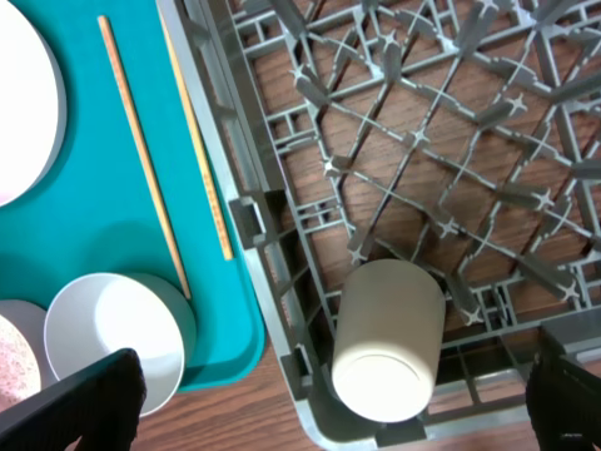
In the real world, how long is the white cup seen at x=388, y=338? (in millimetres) Approximately 100 mm.
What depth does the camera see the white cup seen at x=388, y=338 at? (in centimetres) Approximately 21.7 cm.
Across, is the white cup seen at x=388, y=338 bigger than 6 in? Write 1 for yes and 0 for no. 0
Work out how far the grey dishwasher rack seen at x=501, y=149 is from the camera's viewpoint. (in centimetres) Approximately 29.4 cm.
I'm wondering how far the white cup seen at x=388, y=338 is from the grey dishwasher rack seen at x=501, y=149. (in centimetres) Approximately 16.7 cm.
